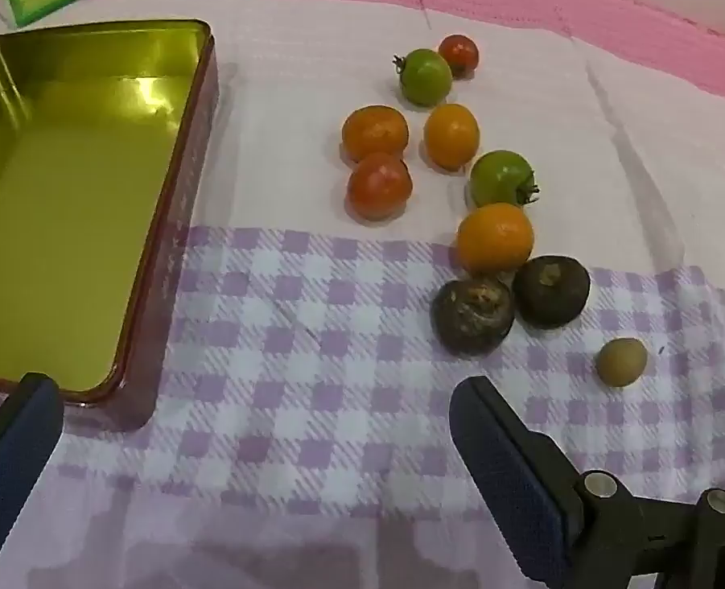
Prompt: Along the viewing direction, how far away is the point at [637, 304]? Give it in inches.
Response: The point at [637, 304] is at a depth of 10.4 inches.

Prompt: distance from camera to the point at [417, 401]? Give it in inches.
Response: The point at [417, 401] lies at roughly 8.6 inches from the camera.

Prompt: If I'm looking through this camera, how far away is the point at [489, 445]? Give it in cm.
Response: The point at [489, 445] lies at roughly 9.8 centimetres from the camera.

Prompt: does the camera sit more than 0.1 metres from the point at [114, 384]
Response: Yes

